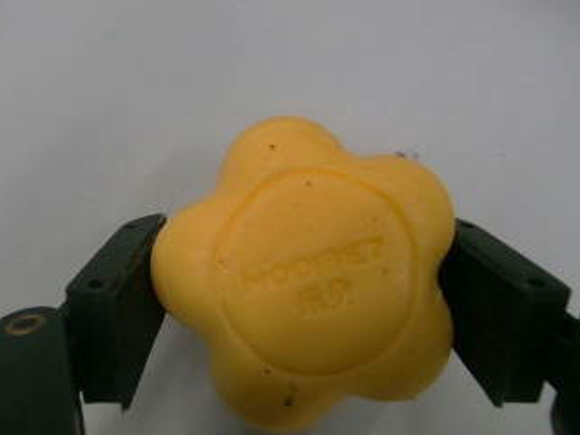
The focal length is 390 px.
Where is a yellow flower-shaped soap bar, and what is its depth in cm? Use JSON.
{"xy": [296, 260], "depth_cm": 7.0}
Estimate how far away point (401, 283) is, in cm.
7.1
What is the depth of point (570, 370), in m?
0.063
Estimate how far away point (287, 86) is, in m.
0.136
